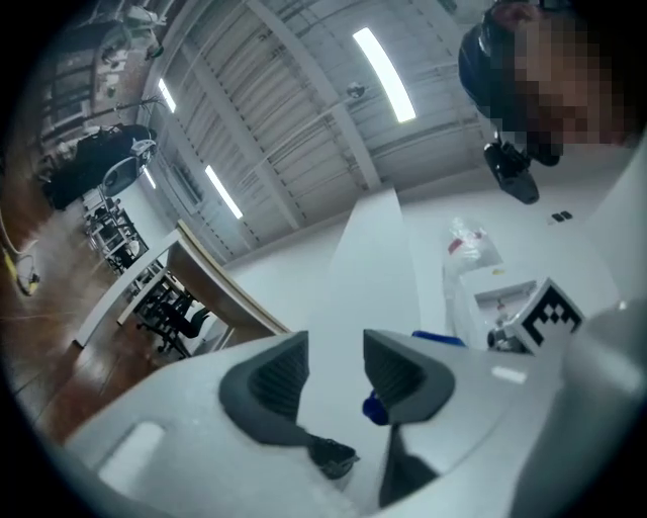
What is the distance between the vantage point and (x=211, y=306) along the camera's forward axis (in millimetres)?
1084

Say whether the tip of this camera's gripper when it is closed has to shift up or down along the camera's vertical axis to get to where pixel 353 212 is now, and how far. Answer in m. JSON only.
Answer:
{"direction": "up", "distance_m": 0.557}

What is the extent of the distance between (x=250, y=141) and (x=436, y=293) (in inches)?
123.70

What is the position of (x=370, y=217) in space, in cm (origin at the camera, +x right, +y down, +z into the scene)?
(39.2, -37.9, 132.9)

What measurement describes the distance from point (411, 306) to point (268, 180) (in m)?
2.678

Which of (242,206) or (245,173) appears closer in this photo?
(245,173)

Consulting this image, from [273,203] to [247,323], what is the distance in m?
2.377

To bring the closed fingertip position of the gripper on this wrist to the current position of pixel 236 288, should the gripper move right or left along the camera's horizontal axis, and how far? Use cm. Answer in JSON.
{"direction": "left", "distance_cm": 53.9}

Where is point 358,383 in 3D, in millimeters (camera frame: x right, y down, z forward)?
(98, 395, 398)

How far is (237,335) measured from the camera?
4.044 ft

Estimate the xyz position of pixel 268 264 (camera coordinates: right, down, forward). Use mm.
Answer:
(-945, 93, 2362)

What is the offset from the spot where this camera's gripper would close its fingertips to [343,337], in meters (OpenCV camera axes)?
(0.055, 0.257, 0.452)

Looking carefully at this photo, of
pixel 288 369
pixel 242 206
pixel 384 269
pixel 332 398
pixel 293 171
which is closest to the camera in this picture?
pixel 288 369

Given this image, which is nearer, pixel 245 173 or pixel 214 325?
pixel 214 325

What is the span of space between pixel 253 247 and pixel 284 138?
250.8cm

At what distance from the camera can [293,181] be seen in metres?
2.456

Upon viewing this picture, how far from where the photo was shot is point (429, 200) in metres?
1.448

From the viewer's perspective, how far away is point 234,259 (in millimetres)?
4012

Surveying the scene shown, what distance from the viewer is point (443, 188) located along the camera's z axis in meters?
1.500

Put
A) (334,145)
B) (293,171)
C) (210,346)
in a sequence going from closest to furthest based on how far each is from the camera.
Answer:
(210,346) < (334,145) < (293,171)

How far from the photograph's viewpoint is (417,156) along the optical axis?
1.655 m

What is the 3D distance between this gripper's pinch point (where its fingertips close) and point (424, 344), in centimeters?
6.2

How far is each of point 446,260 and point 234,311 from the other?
4.353 ft

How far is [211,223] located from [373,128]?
424.5 centimetres

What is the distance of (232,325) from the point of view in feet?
4.222

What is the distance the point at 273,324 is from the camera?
946 mm

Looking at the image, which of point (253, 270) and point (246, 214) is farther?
point (246, 214)
